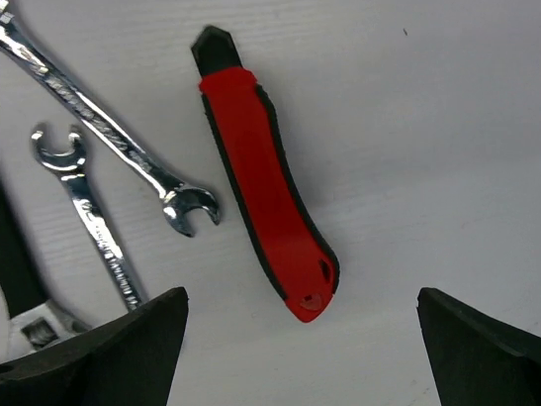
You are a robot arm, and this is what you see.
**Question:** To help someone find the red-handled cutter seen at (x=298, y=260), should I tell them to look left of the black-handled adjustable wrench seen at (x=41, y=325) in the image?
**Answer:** no

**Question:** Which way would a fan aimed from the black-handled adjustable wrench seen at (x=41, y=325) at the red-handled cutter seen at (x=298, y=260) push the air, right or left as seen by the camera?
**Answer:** right

